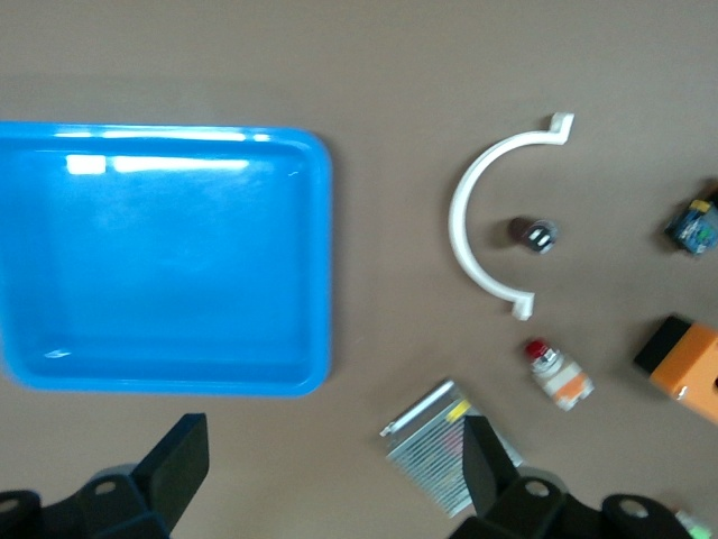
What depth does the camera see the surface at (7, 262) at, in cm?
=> 42.5 cm
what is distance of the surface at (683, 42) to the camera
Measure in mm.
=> 398 mm
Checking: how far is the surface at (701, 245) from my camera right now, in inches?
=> 16.6 in
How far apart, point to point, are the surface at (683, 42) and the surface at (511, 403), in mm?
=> 393 mm
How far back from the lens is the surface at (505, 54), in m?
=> 0.399 m
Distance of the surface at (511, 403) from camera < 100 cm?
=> yes
